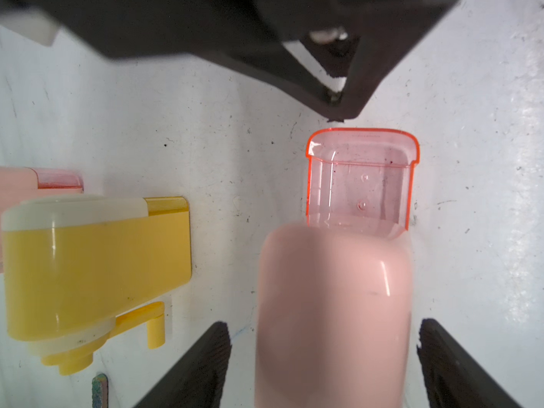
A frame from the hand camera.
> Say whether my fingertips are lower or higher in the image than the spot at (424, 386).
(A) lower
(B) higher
(B) higher
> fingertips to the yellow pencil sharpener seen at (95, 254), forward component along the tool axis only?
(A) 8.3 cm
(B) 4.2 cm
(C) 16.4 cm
(B) 4.2 cm
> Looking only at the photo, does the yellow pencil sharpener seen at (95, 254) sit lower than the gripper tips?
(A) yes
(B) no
(B) no
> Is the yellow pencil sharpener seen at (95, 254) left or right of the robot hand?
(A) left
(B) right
(A) left
